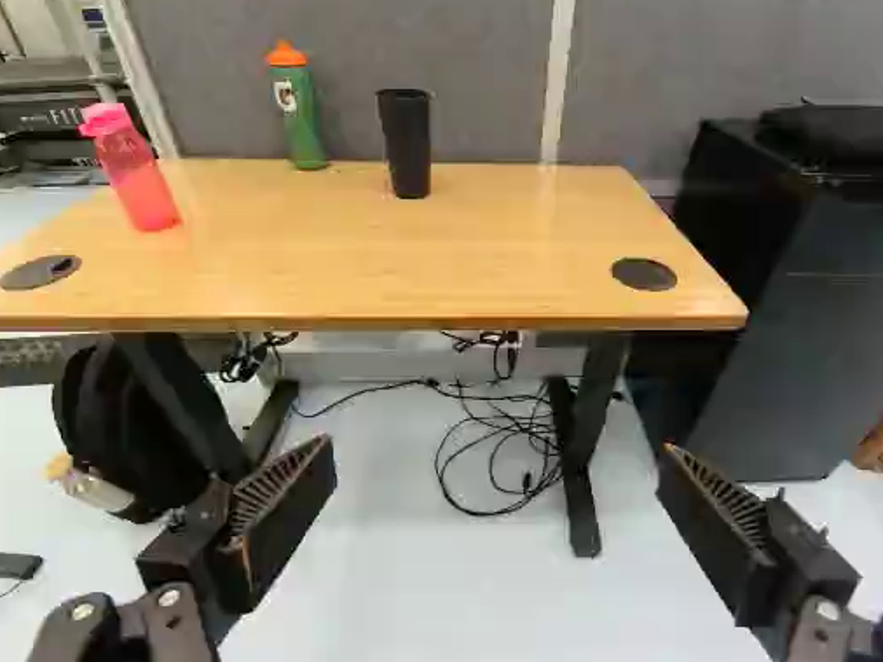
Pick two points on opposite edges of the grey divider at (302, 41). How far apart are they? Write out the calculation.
Actual size ≈ 80.6 cm
Opposite edges: (142, 41), (547, 41)
Size in the image = 547 - 142 = 405 px
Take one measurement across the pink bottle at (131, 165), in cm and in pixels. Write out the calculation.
Actual size ≈ 6.9 cm
Opposite edges: (109, 178), (153, 153)
Size in the image = √((153 - 109)² + (178 - 153)²) = 51 px
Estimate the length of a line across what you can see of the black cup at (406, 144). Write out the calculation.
Actual size ≈ 7.5 cm
Opposite edges: (386, 144), (430, 144)
Size in the image = 430 - 386 = 44 px
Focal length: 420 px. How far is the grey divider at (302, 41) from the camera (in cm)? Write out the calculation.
Distance = focal length · actual size / size in the image = 420 · 80.6 / 405 = 83.6 cm
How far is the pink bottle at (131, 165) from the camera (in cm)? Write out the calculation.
Distance = focal length · actual size / size in the image = 420 · 6.9 / 51 = 56.8 cm
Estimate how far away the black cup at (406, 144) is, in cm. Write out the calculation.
Distance = focal length · actual size / size in the image = 420 · 7.5 / 44 = 71.6 cm
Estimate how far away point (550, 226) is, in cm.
71.1
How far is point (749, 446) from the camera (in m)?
1.005
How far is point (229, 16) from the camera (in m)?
0.787
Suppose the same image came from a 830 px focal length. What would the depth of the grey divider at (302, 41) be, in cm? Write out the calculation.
Distance = focal length · actual size / size in the image = 830 · 80.6 / 405 = 165.2 cm
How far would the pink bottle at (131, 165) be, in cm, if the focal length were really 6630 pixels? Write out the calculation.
Distance = focal length · actual size / size in the image = 6630 · 6.9 / 51 = 897.0 cm
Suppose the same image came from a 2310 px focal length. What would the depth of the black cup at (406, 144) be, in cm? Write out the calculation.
Distance = focal length · actual size / size in the image = 2310 · 7.5 / 44 = 393.8 cm
